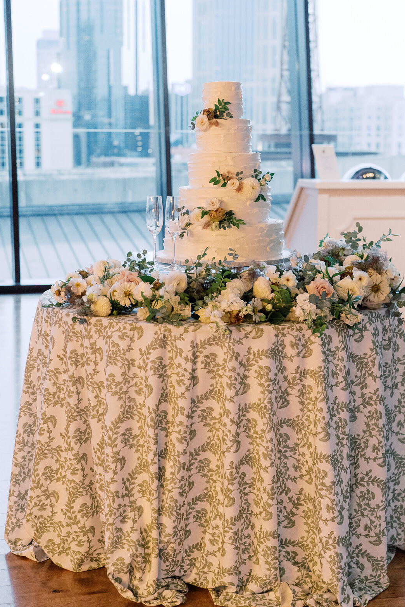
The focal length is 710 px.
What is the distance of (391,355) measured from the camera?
2147 mm

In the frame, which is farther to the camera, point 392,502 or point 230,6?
point 230,6

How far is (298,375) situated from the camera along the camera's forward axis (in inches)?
75.5

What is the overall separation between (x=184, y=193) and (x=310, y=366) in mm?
1179

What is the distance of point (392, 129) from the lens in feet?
23.5

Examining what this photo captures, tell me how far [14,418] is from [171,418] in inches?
66.3

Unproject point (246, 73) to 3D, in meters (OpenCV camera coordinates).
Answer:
(0.42, -2.20, 6.81)

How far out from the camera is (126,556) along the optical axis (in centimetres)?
198

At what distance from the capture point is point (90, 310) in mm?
2032

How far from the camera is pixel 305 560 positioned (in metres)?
2.03

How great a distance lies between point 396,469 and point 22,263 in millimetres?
5005

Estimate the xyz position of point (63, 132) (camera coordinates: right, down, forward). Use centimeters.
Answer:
(-129, -158, 663)

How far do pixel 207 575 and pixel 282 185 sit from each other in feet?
17.9

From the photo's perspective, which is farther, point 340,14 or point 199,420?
point 340,14

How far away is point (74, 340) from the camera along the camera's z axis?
6.60ft

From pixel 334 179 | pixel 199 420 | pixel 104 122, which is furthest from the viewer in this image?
pixel 104 122

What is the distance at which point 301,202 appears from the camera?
5.77 m

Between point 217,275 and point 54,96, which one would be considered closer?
point 217,275

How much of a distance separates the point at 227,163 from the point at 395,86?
4.91 m

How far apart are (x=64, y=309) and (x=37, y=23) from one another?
507 cm

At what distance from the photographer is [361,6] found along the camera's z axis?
6.86m

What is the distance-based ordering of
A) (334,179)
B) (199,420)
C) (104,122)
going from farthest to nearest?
1. (104,122)
2. (334,179)
3. (199,420)

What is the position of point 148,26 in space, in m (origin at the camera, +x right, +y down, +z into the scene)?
(-0.49, -2.53, 6.53)
